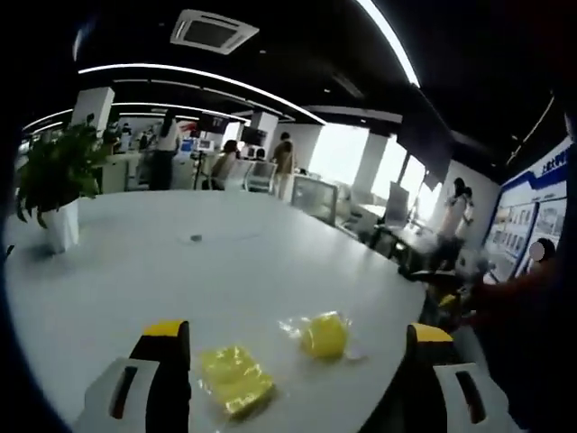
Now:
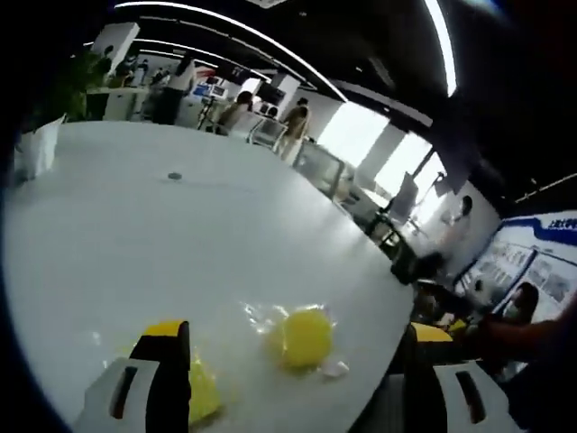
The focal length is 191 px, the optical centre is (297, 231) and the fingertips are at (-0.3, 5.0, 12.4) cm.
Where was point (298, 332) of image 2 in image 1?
[320, 330]
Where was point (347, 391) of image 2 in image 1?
[372, 370]
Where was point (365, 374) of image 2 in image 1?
[386, 356]
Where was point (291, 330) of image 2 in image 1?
[315, 332]
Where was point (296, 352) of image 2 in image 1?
[321, 344]
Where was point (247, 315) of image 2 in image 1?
[281, 329]
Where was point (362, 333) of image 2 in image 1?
[377, 326]
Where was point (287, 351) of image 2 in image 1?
[314, 346]
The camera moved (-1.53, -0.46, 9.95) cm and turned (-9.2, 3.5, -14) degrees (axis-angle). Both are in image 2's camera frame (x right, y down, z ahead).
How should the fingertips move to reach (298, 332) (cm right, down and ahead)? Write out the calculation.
In image 1: (320, 330)
Lens distortion: too large to triangulate
Depth ≈ 20.6 cm
Right of the camera ≈ 0.1 cm
Down from the camera ≈ 12.1 cm
Offset = (right, down, depth) - fingertips = (0.1, 12.1, 20.6) - (-0.3, 5.0, 12.4) = (0.4, 7.1, 8.2) cm
Between the fingers? no
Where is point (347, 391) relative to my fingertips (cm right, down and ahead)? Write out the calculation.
In image 1: (372, 370)
Lens distortion: too large to triangulate
Depth ≈ 19.8 cm
Right of the camera ≈ 7.3 cm
Down from the camera ≈ 23.5 cm
Offset = (right, down, depth) - fingertips = (7.3, 23.5, 19.8) - (-0.3, 5.0, 12.4) = (7.6, 18.5, 7.4) cm
Between the fingers? no
